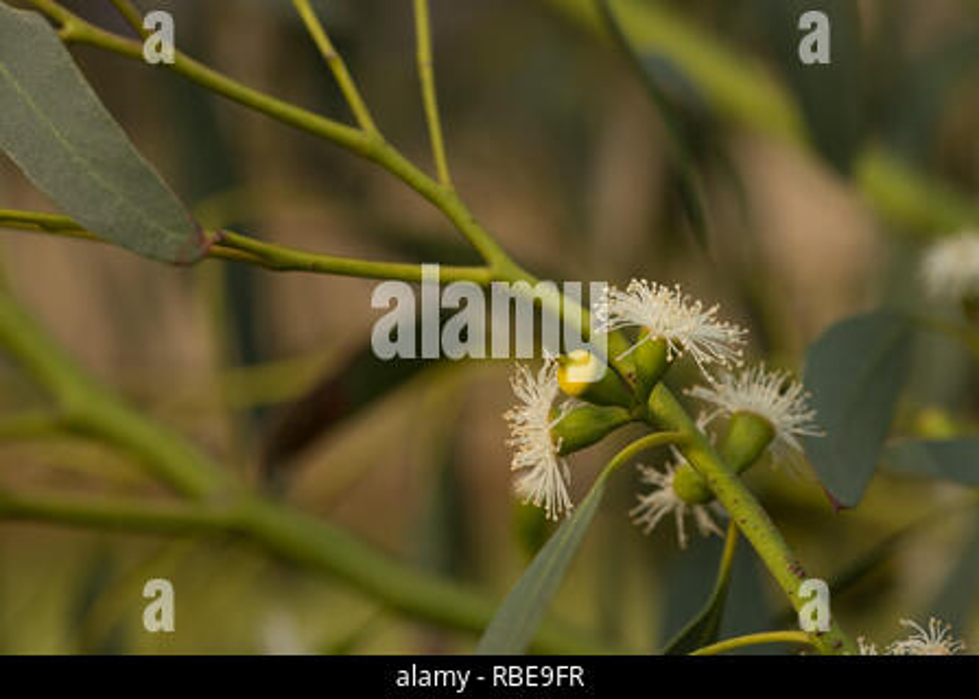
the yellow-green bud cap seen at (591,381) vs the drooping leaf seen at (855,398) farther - the drooping leaf
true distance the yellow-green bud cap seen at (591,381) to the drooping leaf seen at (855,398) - 5.3cm
